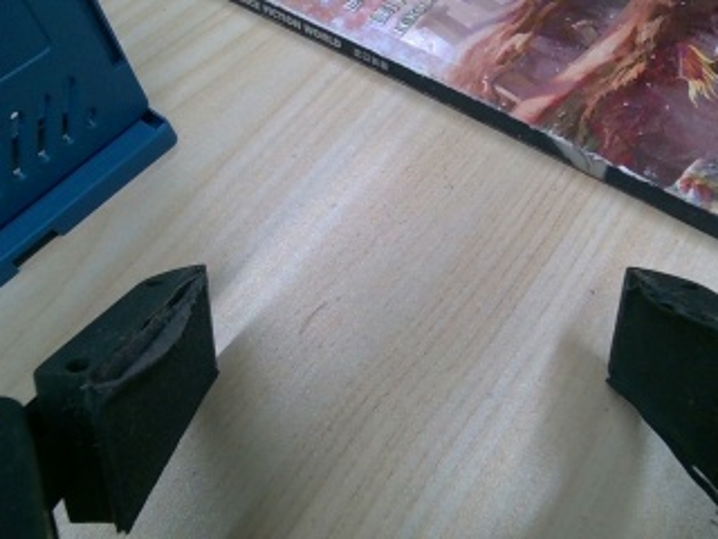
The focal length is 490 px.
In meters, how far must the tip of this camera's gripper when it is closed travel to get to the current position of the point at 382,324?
0.011

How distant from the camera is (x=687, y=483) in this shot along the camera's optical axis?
90 mm

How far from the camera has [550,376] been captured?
100 millimetres

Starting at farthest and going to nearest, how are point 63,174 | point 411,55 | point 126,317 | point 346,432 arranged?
point 411,55
point 63,174
point 346,432
point 126,317

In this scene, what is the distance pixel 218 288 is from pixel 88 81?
2.14 inches

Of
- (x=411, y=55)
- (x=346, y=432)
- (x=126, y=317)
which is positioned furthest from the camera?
(x=411, y=55)

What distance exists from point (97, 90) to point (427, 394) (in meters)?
0.100

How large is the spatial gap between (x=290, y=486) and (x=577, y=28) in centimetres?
15.4

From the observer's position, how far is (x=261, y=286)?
11.2 centimetres

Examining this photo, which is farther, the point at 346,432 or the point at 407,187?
the point at 407,187

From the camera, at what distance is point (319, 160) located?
128 mm

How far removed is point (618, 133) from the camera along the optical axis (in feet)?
0.423

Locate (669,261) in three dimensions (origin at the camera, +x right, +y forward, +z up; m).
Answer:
(0.074, 0.113, 0.002)

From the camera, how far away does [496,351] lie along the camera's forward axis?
0.103 m

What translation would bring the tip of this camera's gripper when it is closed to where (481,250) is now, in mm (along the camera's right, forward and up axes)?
(16, 1, 12)

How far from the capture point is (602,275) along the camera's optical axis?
111 mm

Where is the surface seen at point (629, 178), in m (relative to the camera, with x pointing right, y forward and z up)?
(0.069, 0.121, 0.023)

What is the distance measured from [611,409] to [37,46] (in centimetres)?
13.6

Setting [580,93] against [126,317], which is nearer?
[126,317]

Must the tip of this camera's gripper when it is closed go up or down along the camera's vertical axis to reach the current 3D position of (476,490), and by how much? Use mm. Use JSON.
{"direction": "down", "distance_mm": 34}

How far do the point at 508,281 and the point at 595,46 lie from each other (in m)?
0.088

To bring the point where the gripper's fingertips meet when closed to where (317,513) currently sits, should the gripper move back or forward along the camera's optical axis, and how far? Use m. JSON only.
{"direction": "back", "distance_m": 0.024}

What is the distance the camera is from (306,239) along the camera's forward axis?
0.117m

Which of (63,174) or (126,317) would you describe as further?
(63,174)

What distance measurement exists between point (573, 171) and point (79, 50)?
11.9cm

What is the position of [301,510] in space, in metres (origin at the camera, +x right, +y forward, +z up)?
(-0.010, 0.090, -0.045)

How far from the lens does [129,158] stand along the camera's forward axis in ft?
0.401
